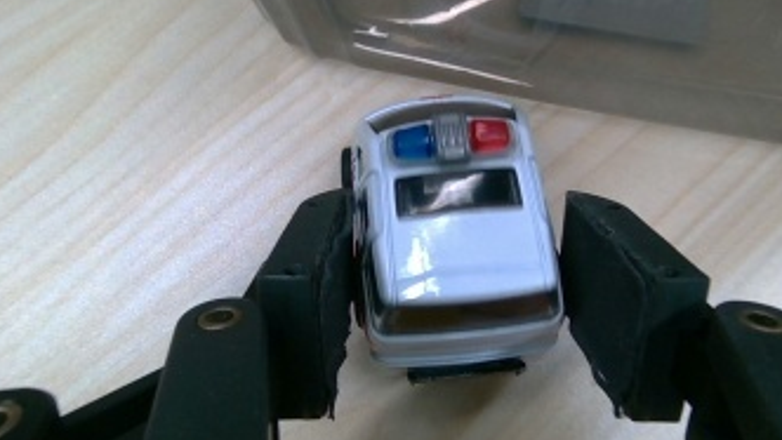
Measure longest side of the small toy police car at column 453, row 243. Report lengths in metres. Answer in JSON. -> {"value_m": 0.048}
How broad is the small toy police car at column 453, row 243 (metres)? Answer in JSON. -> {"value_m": 0.034}
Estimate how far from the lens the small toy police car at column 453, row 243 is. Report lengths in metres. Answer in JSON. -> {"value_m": 0.086}
